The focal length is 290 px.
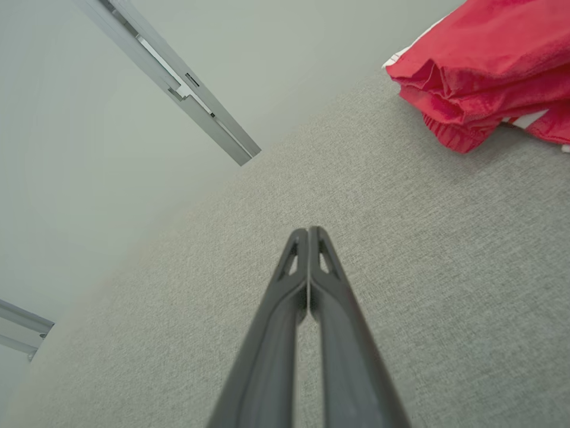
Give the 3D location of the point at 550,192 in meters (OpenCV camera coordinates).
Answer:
(0.147, -0.012, 0.152)

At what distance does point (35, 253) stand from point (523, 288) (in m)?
1.19

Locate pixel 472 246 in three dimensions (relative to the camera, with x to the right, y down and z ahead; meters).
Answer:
(0.107, 0.019, 0.162)

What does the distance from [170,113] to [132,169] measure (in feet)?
0.64

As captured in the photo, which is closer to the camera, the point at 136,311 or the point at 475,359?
the point at 475,359

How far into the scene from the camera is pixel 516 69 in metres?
0.14

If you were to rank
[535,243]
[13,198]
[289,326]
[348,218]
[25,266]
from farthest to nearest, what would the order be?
1. [25,266]
2. [13,198]
3. [348,218]
4. [535,243]
5. [289,326]

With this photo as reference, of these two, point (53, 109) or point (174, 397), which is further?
point (53, 109)

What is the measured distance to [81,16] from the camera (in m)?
0.58

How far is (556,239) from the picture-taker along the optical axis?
13.9cm

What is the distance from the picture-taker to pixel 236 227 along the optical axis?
1.071 feet

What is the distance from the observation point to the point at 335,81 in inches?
27.25

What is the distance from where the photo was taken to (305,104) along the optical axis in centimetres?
72.0

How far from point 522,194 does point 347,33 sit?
61.1 centimetres

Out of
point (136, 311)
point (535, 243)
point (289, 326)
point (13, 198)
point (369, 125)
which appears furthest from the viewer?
point (13, 198)

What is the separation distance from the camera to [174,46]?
2.053 ft

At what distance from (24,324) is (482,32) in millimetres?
1485

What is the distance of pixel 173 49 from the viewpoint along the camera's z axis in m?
0.63

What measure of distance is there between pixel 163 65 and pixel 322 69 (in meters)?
0.36

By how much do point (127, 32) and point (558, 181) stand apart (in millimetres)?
749

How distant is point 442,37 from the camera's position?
0.21m

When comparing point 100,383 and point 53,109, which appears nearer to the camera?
point 100,383

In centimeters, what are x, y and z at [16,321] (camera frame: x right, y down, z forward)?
(-96.7, 38.8, 105.1)
